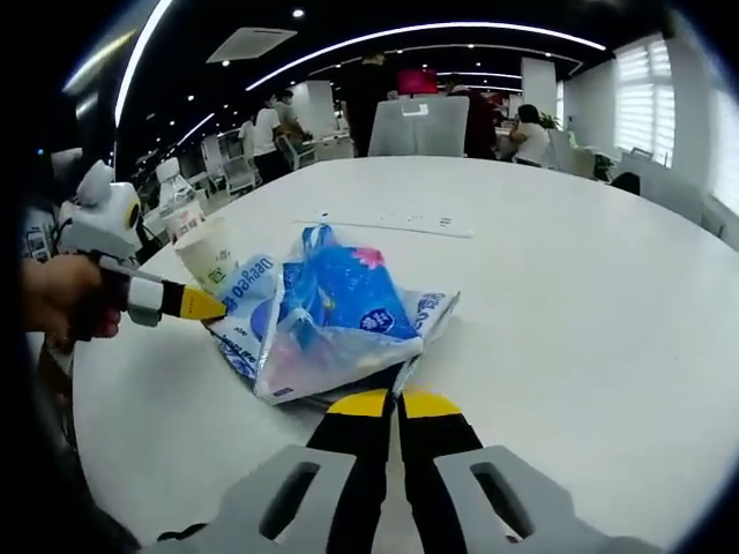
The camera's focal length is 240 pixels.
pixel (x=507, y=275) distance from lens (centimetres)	23.0
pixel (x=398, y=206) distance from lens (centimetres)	40.7
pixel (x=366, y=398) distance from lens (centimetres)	9.9
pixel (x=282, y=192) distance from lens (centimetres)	62.5
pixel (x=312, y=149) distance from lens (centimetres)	288.3
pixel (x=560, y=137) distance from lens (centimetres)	119.8
